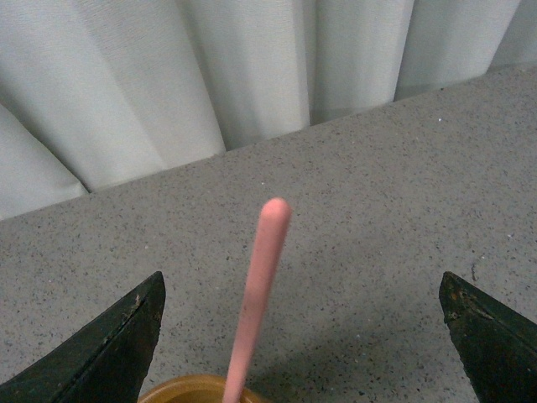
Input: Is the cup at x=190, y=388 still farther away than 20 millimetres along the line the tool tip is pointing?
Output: No
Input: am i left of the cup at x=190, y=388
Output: No
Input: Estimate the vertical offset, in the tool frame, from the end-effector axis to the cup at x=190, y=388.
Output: 70 millimetres down
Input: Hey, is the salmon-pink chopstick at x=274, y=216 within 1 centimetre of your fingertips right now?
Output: No
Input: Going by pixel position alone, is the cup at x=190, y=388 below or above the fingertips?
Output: Below
